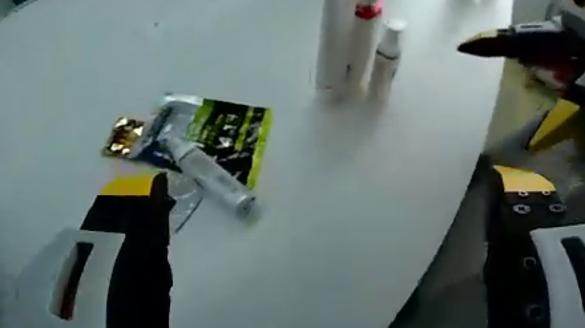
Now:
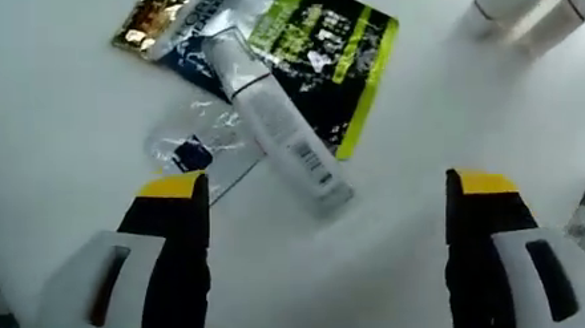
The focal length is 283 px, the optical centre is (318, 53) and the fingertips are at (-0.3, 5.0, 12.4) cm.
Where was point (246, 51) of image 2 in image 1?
[184, 141]
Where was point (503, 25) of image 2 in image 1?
[346, 89]
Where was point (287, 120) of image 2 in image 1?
[210, 165]
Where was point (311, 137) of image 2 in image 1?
[224, 172]
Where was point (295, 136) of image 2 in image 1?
[216, 172]
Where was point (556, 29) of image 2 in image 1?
[381, 74]
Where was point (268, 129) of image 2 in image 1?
[201, 171]
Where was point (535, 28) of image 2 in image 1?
[370, 81]
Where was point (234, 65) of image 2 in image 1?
[179, 147]
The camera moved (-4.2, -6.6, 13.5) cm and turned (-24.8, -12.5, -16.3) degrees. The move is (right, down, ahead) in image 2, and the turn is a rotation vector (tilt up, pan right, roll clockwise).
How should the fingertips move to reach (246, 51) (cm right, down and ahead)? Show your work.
In image 1: (184, 141)
Lens distortion: too large to triangulate
Depth by eye ≈ 17.6 cm
Right of the camera = (x − centre x) × depth ÷ focal length = (246 − 318) × 17.6 ÷ 283 = -4.5 cm
Down from the camera = (y − centre y) × depth ÷ focal length = (51 − 53) × 17.6 ÷ 283 = -0.1 cm
From the fingertips = (right, down, depth) − fingertips = (-4.5, -0.1, 17.6) − (-0.3, 5.0, 12.4) = (-4.2, -5.1, 5.2) cm
Between the fingers? no
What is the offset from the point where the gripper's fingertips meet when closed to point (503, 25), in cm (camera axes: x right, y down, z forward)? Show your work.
In image 1: (346, 89)
Lens distortion: too large to triangulate
Depth by eye ≈ 22.1 cm
Right of the camera ≈ 17.2 cm
Down from the camera ≈ -2.6 cm
From the fingertips = (right, down, depth) − fingertips = (17.2, -2.6, 22.1) − (-0.3, 5.0, 12.4) = (17.5, -7.6, 9.7) cm
Between the fingers? no
